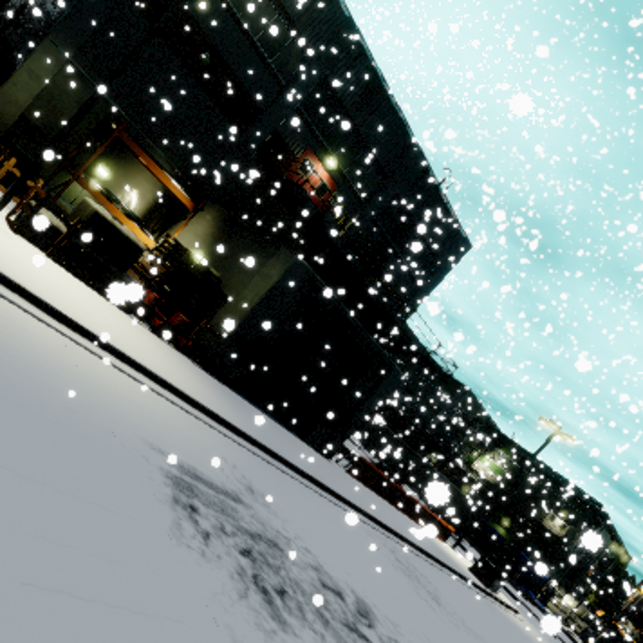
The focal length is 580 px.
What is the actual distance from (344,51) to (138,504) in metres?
24.1

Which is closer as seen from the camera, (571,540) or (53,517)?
(53,517)

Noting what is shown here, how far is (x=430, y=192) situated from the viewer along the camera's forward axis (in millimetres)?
33460

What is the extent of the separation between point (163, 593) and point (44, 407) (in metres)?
2.86

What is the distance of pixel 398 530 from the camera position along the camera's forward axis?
885 inches

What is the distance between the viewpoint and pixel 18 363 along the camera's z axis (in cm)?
736

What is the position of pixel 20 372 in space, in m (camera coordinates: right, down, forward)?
(-3.93, 0.68, 7.13)

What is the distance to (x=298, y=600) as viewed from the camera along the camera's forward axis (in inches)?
322

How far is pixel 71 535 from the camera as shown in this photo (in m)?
4.92

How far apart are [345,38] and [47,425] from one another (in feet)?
78.3

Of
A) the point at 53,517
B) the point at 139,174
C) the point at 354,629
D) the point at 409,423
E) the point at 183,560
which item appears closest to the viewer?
the point at 53,517

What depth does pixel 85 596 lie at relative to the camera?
4376mm

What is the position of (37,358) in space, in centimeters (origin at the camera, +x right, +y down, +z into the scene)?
(-420, 55, 808)

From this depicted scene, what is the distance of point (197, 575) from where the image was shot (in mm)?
6290

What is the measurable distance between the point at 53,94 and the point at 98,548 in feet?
63.5

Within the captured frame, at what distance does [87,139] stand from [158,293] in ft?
27.8

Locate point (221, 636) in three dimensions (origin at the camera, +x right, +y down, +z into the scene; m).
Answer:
(-1.00, 3.09, 5.56)

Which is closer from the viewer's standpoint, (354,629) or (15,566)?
(15,566)

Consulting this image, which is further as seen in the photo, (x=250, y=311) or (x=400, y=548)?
(x=400, y=548)

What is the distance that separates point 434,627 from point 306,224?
64.2ft

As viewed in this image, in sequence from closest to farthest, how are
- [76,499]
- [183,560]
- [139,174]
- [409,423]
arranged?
[76,499]
[183,560]
[139,174]
[409,423]

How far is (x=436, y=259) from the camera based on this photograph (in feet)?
119

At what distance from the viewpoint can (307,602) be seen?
27.6 feet
